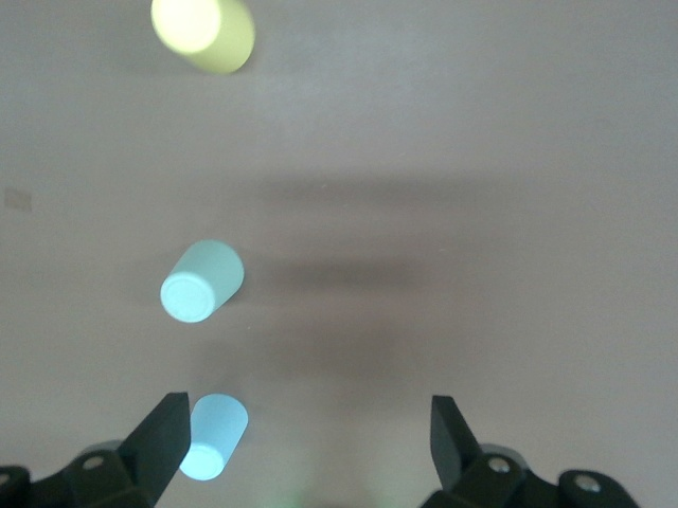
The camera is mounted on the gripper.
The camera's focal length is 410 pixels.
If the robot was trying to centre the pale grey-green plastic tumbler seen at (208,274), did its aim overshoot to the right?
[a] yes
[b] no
a
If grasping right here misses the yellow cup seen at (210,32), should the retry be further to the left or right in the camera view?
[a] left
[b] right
a
